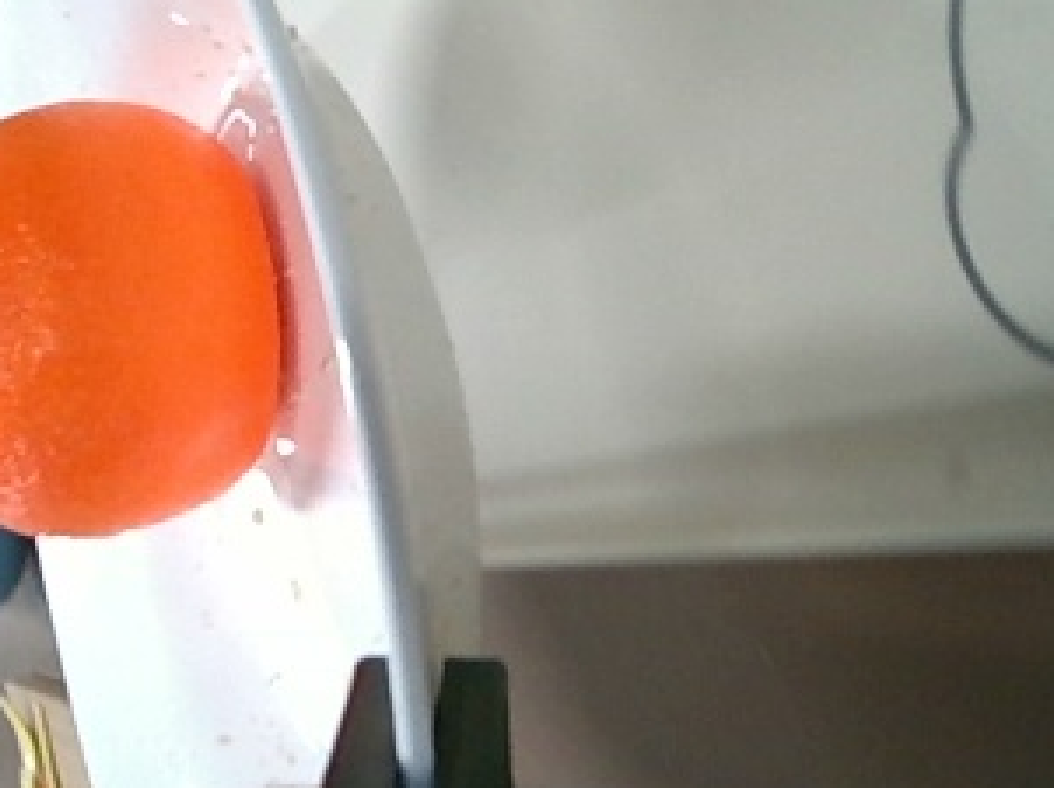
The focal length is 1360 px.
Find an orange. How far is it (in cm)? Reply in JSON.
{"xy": [89, 253], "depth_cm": 20.5}
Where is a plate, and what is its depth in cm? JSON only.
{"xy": [215, 628], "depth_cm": 26.4}
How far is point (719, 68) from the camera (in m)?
0.240
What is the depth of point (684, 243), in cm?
25.6
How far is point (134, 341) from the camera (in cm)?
20.6
